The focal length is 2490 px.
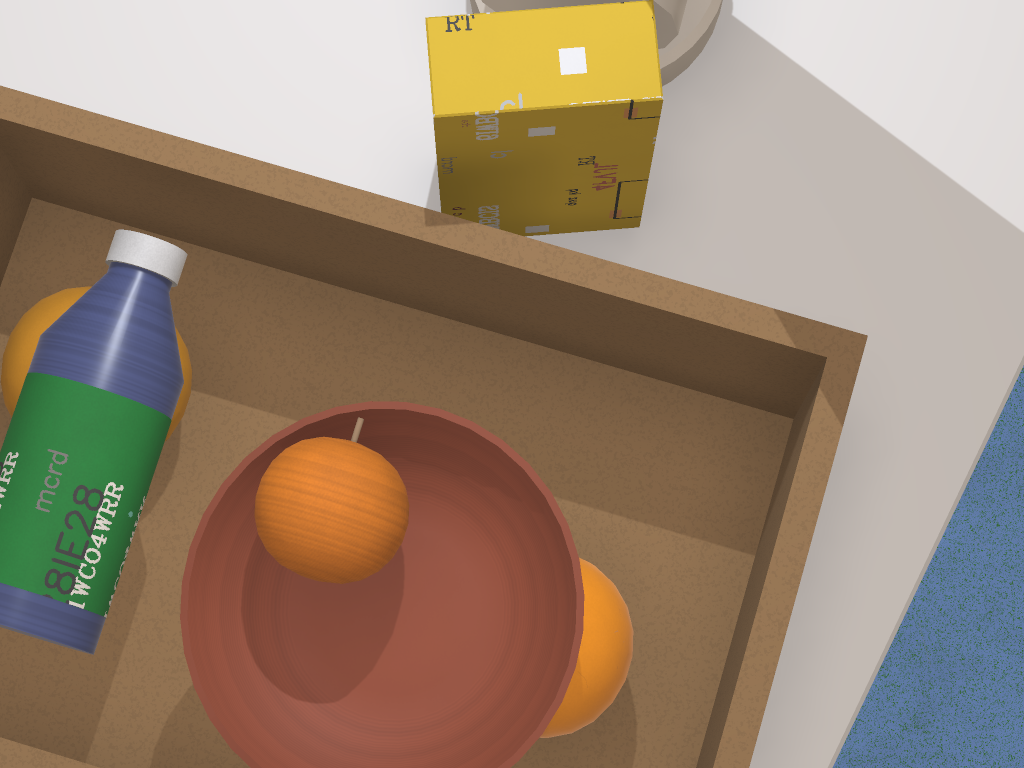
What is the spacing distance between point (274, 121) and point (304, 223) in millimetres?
123

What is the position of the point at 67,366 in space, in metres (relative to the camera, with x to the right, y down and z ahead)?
(-0.172, -0.007, 0.960)

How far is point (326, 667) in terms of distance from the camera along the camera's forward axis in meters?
1.00

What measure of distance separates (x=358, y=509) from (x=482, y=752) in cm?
10.9

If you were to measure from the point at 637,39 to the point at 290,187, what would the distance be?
0.500ft

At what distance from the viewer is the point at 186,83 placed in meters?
1.13

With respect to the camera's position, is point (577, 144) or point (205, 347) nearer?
point (577, 144)

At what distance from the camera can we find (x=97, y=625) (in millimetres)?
964

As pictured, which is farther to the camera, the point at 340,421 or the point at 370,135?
the point at 370,135

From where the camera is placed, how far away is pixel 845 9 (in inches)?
44.84

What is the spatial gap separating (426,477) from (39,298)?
220 millimetres

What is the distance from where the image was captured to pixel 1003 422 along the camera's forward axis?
1.91 m

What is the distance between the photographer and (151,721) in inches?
41.85

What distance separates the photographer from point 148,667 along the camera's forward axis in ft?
3.50

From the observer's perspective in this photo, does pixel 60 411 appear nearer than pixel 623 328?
Yes

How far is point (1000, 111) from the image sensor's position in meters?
1.13

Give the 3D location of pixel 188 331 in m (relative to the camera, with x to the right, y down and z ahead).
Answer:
(-0.143, -0.023, 1.101)
